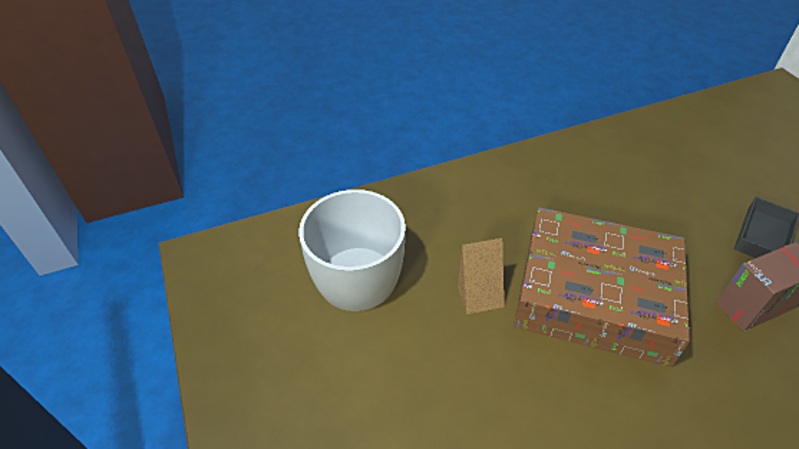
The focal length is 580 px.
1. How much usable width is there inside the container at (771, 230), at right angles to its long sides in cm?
~5.3 cm
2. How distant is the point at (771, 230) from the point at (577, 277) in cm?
~33.3 cm
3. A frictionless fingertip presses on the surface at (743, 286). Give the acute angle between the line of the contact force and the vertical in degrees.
~90°
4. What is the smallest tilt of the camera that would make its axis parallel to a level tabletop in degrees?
~49°
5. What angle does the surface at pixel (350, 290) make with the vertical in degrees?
~4°
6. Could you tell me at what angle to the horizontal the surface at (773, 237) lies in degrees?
~0°
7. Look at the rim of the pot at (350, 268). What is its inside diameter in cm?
~11.5 cm
